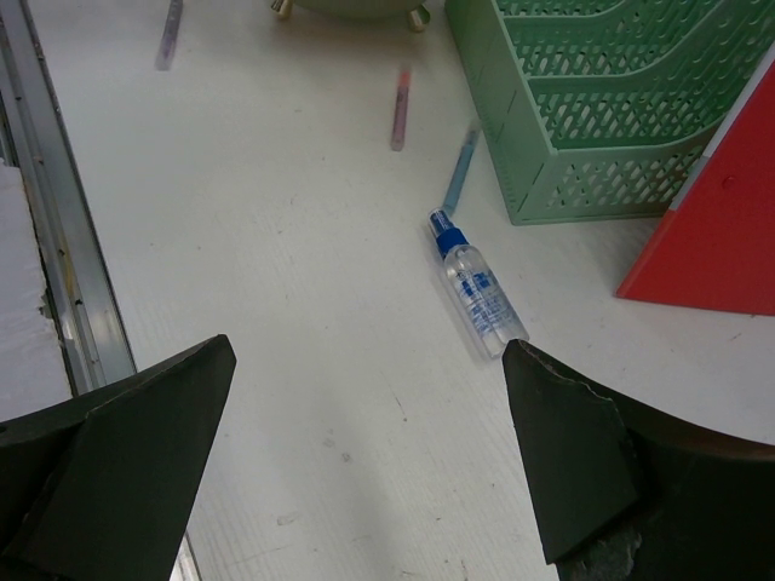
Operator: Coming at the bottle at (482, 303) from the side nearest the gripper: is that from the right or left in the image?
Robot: Left
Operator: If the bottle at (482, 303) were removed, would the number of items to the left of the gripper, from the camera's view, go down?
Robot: No
